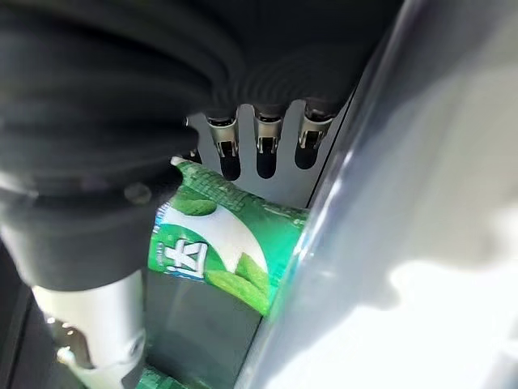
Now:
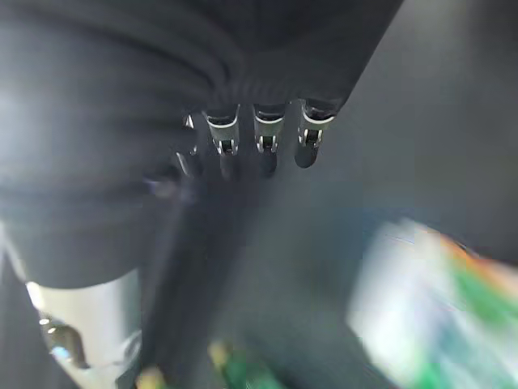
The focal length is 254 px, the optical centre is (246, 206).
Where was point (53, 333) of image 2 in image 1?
on the gripper
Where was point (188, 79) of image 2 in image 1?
on the gripper
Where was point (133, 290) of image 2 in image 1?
on the gripper
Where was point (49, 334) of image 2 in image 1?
on the gripper
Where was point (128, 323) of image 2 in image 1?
on the gripper
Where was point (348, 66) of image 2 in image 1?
on the gripper
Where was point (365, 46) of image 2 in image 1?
on the gripper
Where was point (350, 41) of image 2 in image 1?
on the gripper
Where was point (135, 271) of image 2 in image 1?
on the gripper
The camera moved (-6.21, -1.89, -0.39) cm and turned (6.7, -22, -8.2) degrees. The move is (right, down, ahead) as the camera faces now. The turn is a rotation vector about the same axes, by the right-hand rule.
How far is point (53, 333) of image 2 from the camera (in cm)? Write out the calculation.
In image 1: it moves with the camera, so can't triangulate
Estimated depth: about 6.6 cm
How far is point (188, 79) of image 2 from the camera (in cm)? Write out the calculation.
In image 1: it moves with the camera, so can't triangulate
Estimated depth: about 6.4 cm
